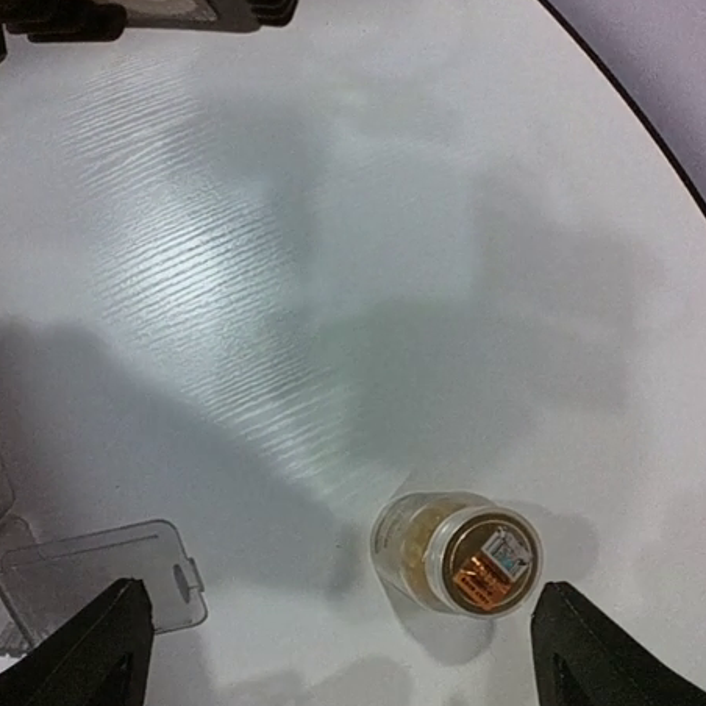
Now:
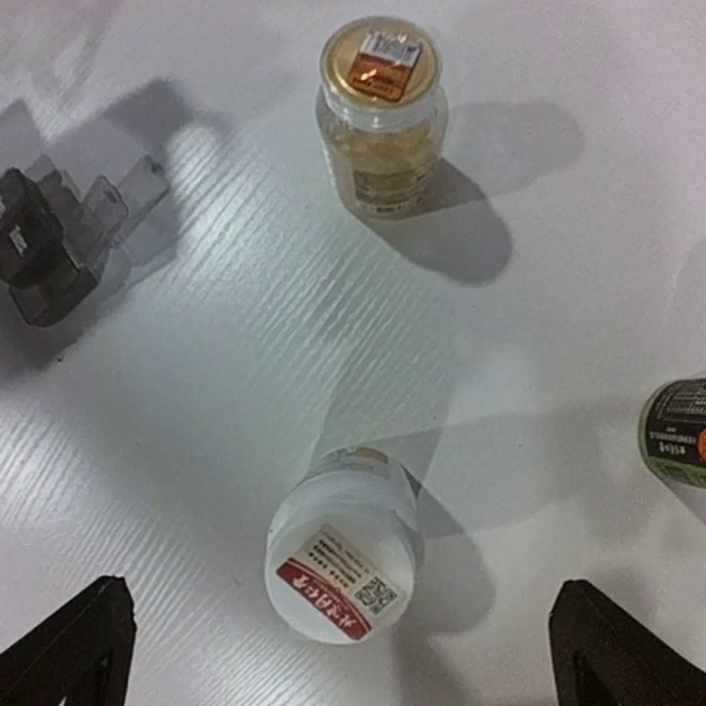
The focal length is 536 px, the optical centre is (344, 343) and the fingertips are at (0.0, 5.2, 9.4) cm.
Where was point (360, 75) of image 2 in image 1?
[465, 572]
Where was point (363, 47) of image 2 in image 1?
[485, 545]
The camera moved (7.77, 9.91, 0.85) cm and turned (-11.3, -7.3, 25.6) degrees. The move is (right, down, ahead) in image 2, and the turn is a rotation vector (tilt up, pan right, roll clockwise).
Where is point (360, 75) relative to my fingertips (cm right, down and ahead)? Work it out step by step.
Match in image 1: (465, 572)
Lens distortion: too large to triangulate
Depth ≈ 15.3 cm
Right of the camera ≈ 0.5 cm
Down from the camera ≈ -8.3 cm
Offset = (right, down, depth) - fingertips = (0.5, -8.3, 15.3) - (0.0, 5.2, 9.4) = (0.5, -13.5, 5.9) cm
If I closed now, would that point be between the fingertips? no
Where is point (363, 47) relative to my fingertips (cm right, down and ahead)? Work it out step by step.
Match in image 1: (485, 545)
Lens distortion: too large to triangulate
Depth ≈ 15.4 cm
Right of the camera ≈ 0.6 cm
Down from the camera ≈ -9.5 cm
Offset = (right, down, depth) - fingertips = (0.6, -9.5, 15.4) - (0.0, 5.2, 9.4) = (0.6, -14.7, 6.0) cm
If I closed now, would that point be between the fingertips? no
